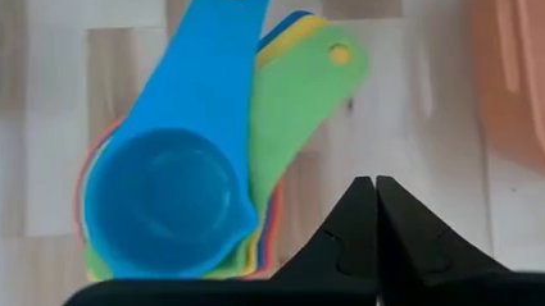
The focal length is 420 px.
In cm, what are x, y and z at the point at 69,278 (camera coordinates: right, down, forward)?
(-10.7, 6.6, 24.2)

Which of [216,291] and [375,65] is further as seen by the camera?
[375,65]

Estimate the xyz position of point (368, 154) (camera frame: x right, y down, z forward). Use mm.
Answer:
(54, 1, 230)

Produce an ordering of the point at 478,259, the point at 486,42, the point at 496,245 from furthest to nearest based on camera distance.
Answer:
1. the point at 496,245
2. the point at 486,42
3. the point at 478,259

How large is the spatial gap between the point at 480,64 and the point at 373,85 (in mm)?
59

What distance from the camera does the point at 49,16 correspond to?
0.788ft

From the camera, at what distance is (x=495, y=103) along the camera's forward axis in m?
0.196

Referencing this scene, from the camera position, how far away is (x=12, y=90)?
242mm

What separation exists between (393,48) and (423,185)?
80mm

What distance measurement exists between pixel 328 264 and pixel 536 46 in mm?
225

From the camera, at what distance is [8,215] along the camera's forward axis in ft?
0.799

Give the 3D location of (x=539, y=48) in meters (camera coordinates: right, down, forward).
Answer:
(0.153, -0.060, 0.219)

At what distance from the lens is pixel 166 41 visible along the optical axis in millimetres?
237

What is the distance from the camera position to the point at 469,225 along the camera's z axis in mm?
227

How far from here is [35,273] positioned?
0.243m

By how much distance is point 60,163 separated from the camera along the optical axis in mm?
241

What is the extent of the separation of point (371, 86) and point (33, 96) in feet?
0.604

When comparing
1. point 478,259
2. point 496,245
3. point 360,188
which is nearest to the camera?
point 478,259

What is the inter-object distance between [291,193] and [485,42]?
13.0 cm

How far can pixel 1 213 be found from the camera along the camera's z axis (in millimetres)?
244

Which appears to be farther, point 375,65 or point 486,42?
point 375,65

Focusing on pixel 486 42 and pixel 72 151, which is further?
pixel 72 151

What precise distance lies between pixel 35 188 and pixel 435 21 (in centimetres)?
24.0
